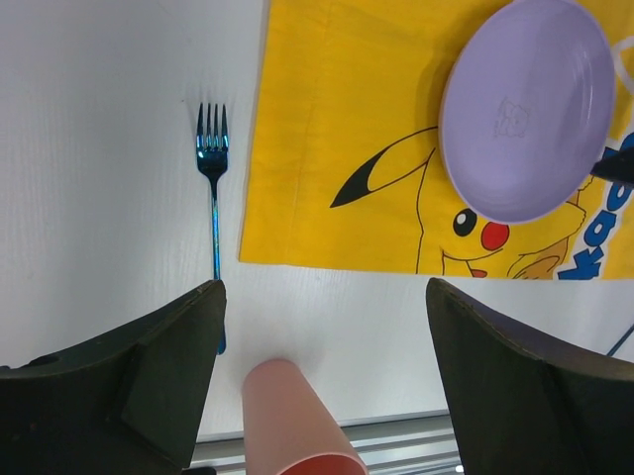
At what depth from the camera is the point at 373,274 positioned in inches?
14.78

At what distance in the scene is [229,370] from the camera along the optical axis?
358 mm

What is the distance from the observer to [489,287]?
1.412ft

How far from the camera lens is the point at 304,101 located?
302 millimetres

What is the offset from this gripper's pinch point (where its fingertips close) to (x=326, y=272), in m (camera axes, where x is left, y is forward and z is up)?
(-0.003, 0.208, -0.013)

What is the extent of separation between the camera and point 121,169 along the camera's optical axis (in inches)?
10.91

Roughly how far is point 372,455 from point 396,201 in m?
0.308

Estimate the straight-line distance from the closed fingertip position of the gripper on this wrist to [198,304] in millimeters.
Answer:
50

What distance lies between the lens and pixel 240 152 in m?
0.300

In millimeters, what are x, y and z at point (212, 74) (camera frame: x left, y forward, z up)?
(79, 277, 118)

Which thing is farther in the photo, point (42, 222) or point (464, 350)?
point (42, 222)

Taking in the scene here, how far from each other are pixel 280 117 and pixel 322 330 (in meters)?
0.202

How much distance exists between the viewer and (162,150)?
0.282m

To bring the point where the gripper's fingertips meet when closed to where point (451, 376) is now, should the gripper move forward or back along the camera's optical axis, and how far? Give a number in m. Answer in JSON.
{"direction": "back", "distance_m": 0.030}

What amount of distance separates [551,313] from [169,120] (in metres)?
0.480

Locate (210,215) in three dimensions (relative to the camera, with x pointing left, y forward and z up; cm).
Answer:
(8.9, 30.8, 1.8)

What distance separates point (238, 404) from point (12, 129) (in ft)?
0.950

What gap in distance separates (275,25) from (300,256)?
18.3 centimetres

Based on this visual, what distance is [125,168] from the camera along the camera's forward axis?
0.278 metres

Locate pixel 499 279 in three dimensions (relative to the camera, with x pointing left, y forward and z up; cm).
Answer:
(-19.9, 43.1, -4.6)

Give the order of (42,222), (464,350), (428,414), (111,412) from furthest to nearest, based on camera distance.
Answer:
(428,414) > (42,222) > (464,350) > (111,412)

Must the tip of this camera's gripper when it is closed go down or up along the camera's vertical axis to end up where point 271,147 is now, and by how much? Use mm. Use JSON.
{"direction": "up", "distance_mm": 90}

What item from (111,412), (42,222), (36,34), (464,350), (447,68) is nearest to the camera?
(111,412)

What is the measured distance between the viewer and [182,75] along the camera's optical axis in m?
0.271

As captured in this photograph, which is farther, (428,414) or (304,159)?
(428,414)

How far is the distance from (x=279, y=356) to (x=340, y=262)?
0.109 m
